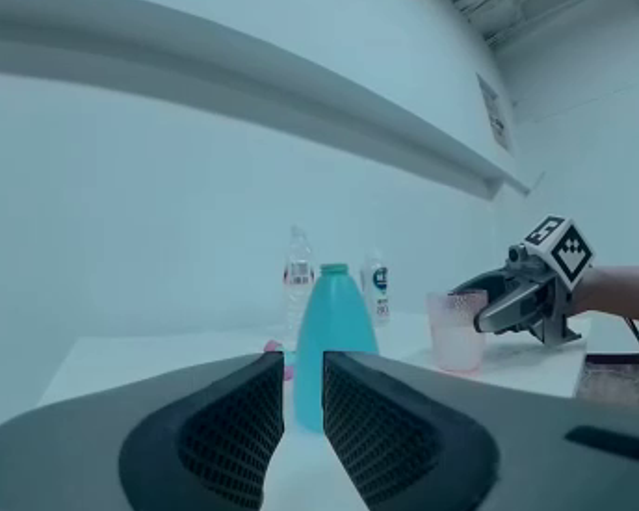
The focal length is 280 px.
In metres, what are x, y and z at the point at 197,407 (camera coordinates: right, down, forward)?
(-0.034, 0.044, 0.072)

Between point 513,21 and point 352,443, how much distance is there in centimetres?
356.3

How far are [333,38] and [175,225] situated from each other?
2.569ft

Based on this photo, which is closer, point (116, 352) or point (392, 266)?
point (116, 352)

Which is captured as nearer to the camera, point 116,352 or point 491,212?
point 116,352

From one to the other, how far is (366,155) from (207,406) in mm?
1081

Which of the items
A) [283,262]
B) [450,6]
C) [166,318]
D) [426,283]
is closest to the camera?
[166,318]

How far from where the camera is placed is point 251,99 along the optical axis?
0.755 m

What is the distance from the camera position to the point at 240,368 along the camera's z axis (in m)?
0.099

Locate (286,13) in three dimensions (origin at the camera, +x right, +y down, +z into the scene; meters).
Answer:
(-0.093, -0.728, 0.663)

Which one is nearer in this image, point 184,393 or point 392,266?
point 184,393

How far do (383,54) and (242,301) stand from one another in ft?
3.454

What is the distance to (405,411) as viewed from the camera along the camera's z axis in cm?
6.9

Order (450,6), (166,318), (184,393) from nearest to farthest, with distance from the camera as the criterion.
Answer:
(184,393) < (166,318) < (450,6)

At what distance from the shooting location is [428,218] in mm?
1265

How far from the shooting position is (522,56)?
6.811 ft

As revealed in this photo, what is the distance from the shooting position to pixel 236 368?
0.324ft

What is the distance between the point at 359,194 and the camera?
0.998 m

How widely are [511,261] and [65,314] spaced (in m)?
0.832

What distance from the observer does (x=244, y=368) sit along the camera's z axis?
0.327 feet

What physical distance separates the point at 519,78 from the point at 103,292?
3.462 metres

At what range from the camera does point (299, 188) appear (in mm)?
844

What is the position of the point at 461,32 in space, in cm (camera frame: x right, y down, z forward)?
(117.2, -174.3, 170.4)
